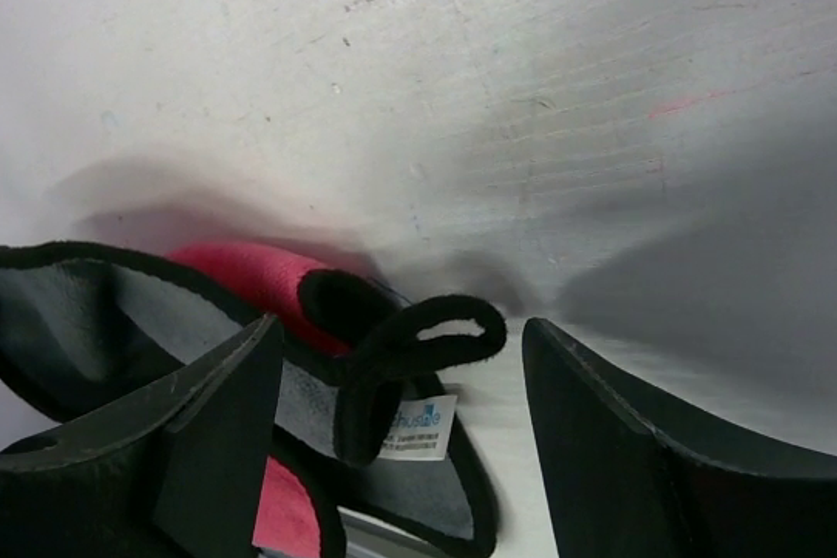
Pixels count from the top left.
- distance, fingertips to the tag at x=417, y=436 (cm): 6
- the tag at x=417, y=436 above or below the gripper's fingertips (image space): below
